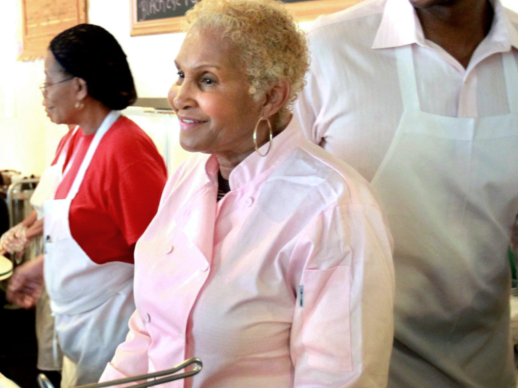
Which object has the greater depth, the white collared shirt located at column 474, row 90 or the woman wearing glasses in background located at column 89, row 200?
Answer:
The woman wearing glasses in background
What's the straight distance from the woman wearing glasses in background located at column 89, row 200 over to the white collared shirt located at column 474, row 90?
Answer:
106.0 cm
